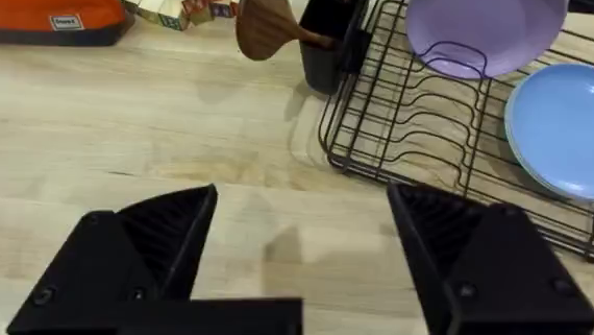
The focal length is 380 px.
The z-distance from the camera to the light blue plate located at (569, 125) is 48.9 cm.
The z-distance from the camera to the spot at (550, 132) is 48.7 cm.
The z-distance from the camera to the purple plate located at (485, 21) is 47.3 cm.
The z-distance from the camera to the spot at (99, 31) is 51.3 cm.
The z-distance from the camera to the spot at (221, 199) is 47.7 cm.
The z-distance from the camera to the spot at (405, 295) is 45.1 cm.
